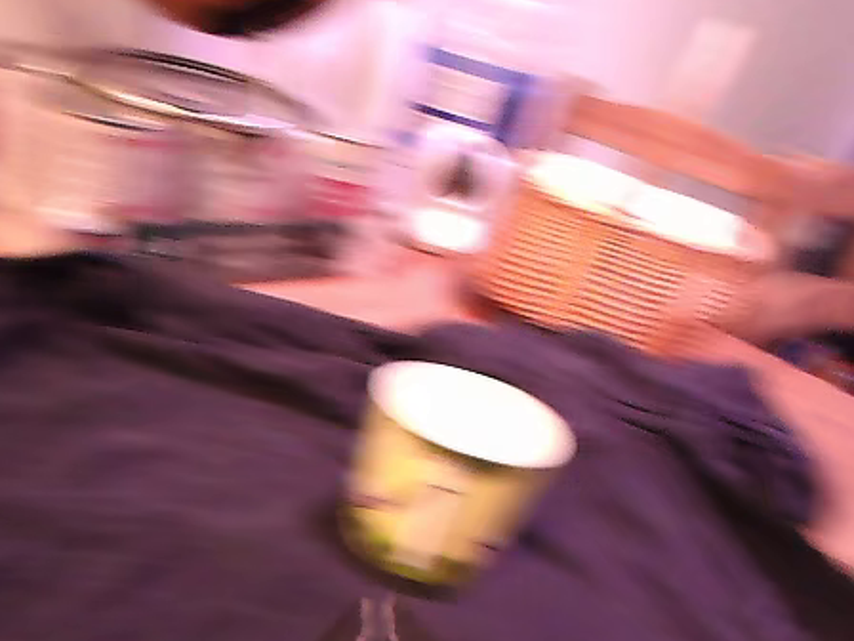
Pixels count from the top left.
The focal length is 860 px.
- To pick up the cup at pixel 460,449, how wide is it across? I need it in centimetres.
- ~8.5cm
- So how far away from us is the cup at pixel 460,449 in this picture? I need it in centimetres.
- ~36.6cm
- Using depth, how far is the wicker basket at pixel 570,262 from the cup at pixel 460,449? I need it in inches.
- ~15.4in
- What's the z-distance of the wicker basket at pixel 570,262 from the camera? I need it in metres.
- ~0.700m
